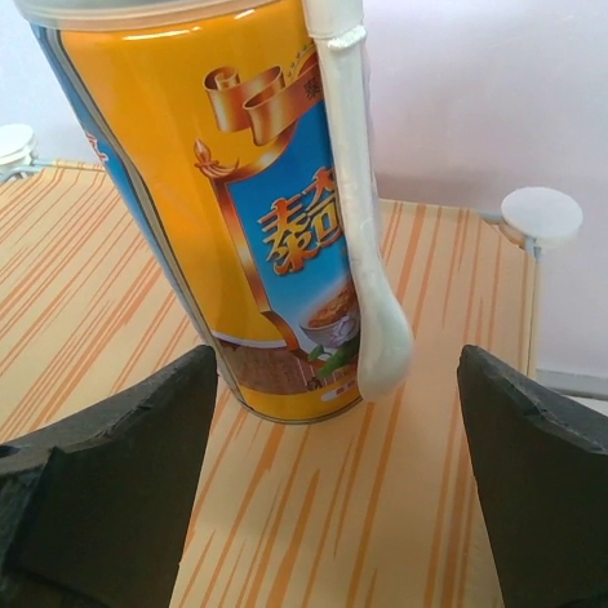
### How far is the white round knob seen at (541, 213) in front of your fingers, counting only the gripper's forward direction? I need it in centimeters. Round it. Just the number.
9

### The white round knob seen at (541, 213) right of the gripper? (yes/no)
yes

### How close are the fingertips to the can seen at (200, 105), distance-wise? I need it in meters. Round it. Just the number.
0.08

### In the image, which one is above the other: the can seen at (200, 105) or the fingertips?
the can seen at (200, 105)

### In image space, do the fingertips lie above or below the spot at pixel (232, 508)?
above

